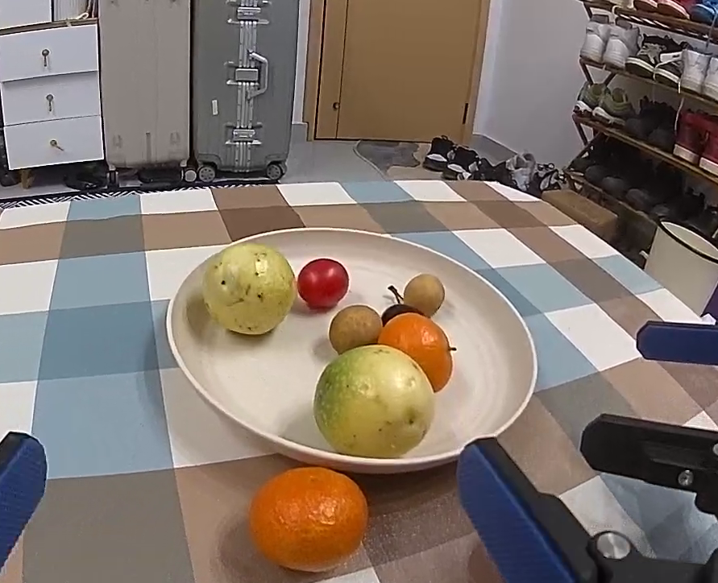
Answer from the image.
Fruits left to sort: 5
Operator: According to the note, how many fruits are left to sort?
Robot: There are 5 fruits left to sort.
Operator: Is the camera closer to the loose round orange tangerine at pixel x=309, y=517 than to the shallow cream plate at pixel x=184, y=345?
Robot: Yes
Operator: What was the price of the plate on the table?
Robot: The photo cannot show that.
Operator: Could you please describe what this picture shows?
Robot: The picture shows a plate of assorted fruit on a checked tablecloth, with an orange fruit beside it, gripper parts at the edges, and suitcases, a door and a shoe rack in the background.
